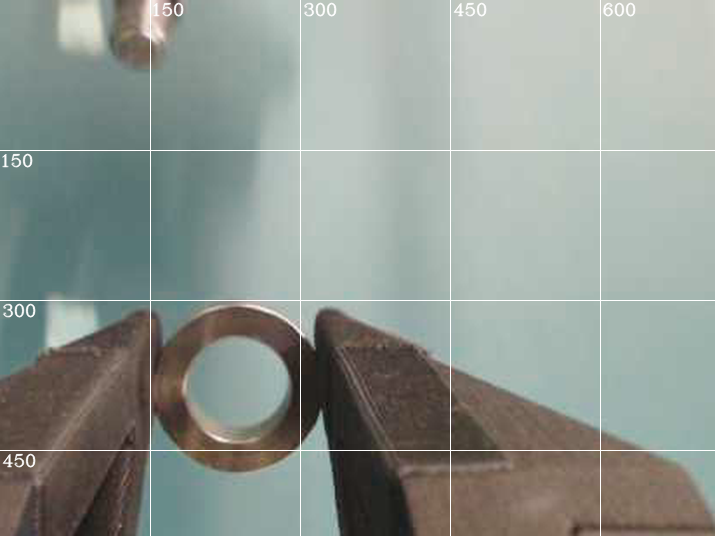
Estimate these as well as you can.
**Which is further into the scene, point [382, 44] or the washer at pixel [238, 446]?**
Point [382, 44].

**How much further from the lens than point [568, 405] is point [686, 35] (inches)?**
2.6 inches.

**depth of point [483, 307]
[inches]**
10.9 inches.

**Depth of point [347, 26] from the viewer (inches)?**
12.2 inches.

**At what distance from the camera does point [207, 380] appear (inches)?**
9.8 inches.

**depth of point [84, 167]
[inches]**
10.7 inches.

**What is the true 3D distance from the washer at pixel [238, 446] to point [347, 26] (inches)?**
7.0 inches.

